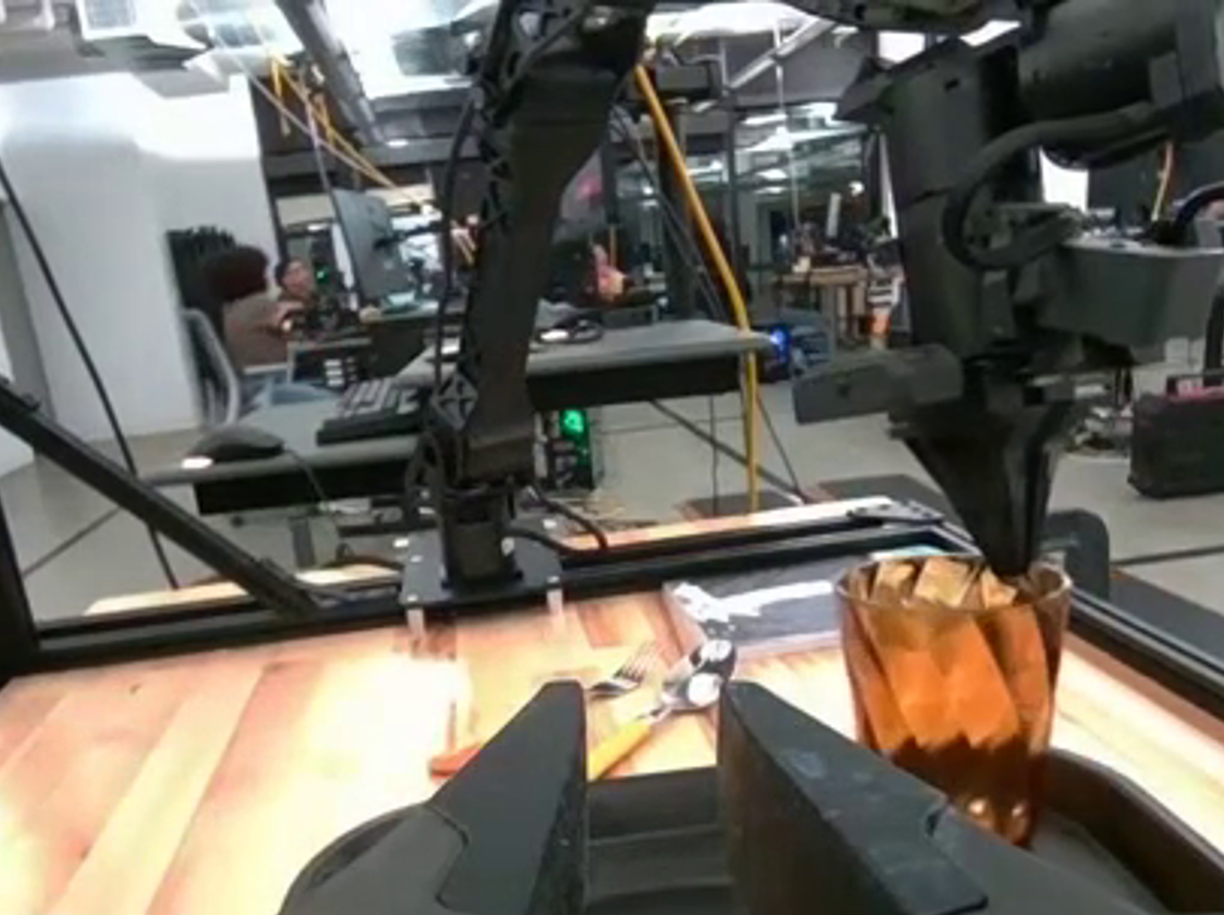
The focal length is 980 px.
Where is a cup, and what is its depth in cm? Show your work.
Location: (959, 696)
Endpoints: (851, 683), (1052, 707)
Apparent size = √((1052 - 851)² + (707 - 683)²) = 202 px
Actual size ≈ 7.5 cm
Depth = focal length × actual size / apparent size = 980 × 7.5 / 202 = 36.4 cm
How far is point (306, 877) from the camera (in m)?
0.409
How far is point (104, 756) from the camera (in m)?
0.573
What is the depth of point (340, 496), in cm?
108.3
